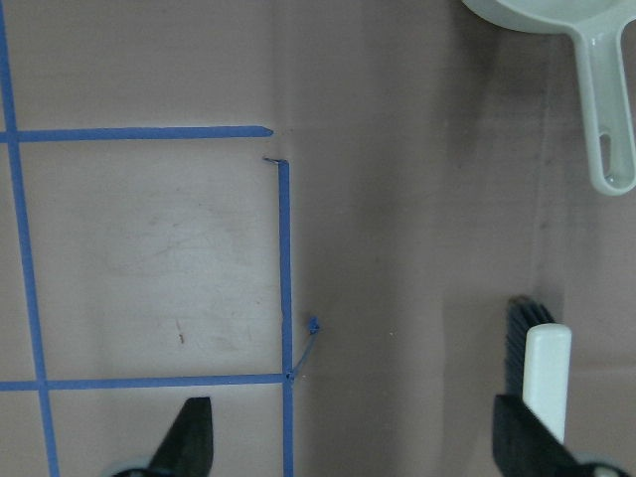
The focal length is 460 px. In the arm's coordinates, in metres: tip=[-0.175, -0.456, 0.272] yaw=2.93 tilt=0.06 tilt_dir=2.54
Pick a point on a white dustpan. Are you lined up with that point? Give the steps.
White dustpan: pixel (597, 29)
Going straight down, the gripper lands at: (319, 260)
Offset right in the picture ≈ 0.215 m
Offset up in the picture ≈ 0.188 m
Picture right, in the arm's axes = (cos(yaw), sin(yaw)) = (cos(2.93), sin(2.93)) = (-0.978, 0.210)
Picture up, in the arm's axes = (-sin(yaw), cos(yaw)) = (-0.210, -0.978)
Move = offset right × picture right + offset up × picture up = 0.215 × (-0.978, 0.210) + 0.188 × (-0.210, -0.978) = (-0.250, -0.139) m
New position = tip + move = (-0.175, -0.456) + (-0.250, -0.139) = (-0.425, -0.595) m
Distance to move = √((-0.250)² + (-0.139)²) = 0.286 m
Lined up (within 0.02 m)? 0.286 ≥ 0.02, so no
